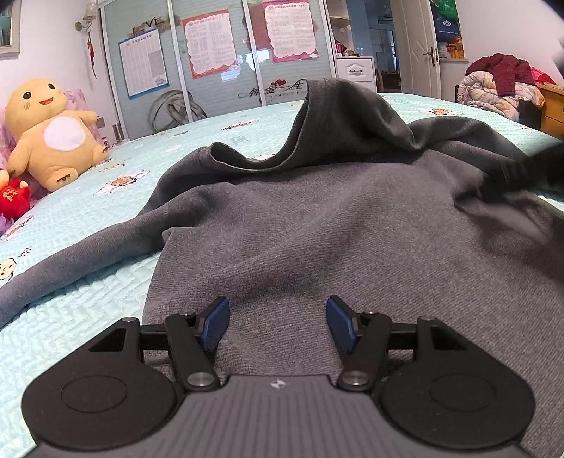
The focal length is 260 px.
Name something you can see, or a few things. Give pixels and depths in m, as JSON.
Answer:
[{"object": "bed", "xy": [106, 218], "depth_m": 0.355}, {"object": "white door", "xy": [420, 46], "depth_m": 1.918}]

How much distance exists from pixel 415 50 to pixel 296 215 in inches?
123.65

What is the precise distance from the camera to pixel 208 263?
195mm

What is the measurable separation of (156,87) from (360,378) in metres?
2.580

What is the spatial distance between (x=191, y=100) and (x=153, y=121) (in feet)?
1.332

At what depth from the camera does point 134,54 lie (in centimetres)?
167.3

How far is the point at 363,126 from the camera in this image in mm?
275

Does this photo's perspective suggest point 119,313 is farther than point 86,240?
No

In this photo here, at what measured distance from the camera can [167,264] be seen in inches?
7.70

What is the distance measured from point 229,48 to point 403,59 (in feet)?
6.896

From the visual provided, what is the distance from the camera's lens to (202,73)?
1925mm

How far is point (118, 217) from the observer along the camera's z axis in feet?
1.145

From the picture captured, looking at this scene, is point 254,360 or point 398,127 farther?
point 398,127

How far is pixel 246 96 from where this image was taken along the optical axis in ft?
6.859

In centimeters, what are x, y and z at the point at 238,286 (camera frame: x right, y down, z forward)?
(-2.5, 2.9, 15.9)

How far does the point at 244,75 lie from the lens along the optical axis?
198.1 centimetres

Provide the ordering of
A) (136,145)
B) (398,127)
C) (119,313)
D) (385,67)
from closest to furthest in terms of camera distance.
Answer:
(119,313), (398,127), (136,145), (385,67)

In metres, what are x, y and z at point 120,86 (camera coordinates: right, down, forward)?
(-1.467, -1.421, 1.810)
